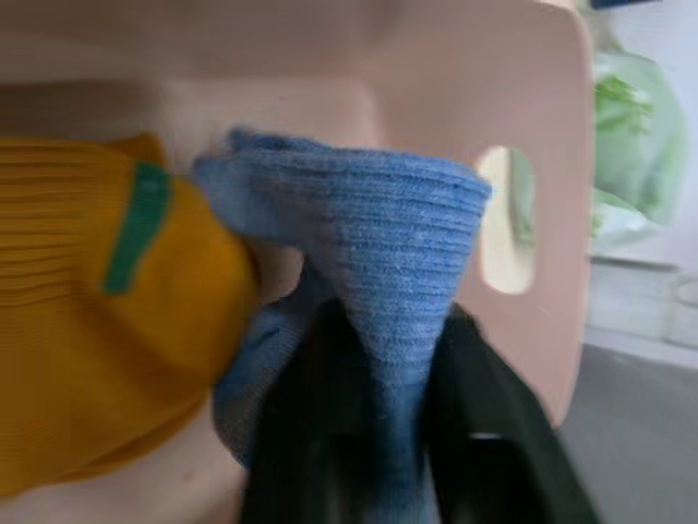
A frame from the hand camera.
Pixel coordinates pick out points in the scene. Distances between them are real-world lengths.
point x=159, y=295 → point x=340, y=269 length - 7 centimeters
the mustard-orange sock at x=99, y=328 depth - 10 centimeters
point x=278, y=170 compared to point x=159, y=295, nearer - point x=278, y=170
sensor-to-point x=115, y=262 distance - 10 centimeters
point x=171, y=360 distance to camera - 12 centimeters
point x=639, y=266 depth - 39 centimeters
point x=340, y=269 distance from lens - 7 centimeters
